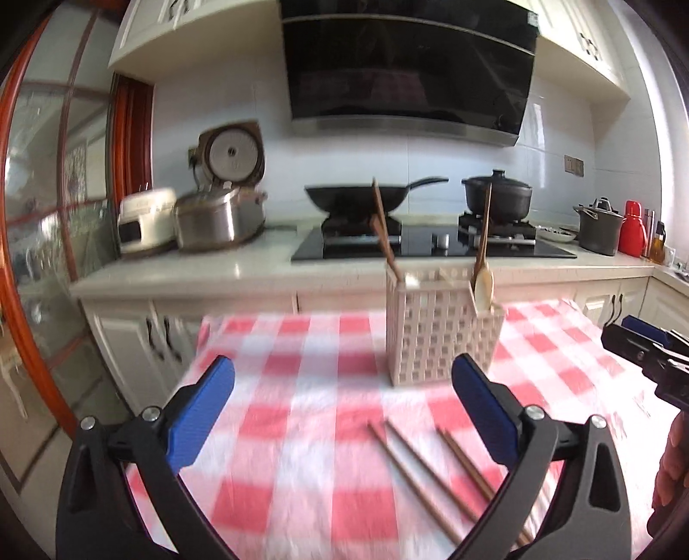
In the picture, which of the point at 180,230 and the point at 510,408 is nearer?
the point at 510,408

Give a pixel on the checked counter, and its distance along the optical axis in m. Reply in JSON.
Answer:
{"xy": [302, 474], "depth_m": 0.211}

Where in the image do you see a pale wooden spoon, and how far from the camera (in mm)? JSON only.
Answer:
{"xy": [482, 275], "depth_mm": 327}

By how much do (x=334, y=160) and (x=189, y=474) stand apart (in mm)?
1033

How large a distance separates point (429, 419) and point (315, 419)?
133 millimetres

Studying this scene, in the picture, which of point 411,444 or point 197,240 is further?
point 197,240

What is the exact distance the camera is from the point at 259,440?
249mm

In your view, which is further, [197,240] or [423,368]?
[197,240]

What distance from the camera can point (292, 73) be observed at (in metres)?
0.660

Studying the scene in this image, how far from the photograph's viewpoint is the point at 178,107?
83.5cm

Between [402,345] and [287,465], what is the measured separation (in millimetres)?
185

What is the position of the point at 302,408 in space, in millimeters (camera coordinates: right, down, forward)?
(-50, 154, 299)

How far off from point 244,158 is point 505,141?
40.64 inches

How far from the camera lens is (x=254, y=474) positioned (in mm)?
205

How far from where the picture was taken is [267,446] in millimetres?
242

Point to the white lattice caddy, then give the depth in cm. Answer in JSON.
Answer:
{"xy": [435, 340], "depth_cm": 29.7}

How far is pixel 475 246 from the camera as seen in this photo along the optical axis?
59.0 centimetres

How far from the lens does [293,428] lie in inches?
10.59

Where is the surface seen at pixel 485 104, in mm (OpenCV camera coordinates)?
(529, -664, 720)

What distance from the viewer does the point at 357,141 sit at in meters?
0.931
